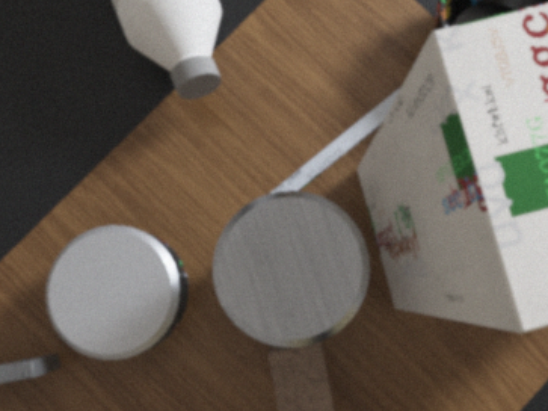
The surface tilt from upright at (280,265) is 90 deg.
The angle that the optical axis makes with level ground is 79 deg.
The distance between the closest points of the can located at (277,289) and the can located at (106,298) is 0.034 meters.
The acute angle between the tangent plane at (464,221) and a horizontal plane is 90 deg.
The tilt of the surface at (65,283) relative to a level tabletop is 0 deg.
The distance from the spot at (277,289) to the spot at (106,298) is 0.132 meters.
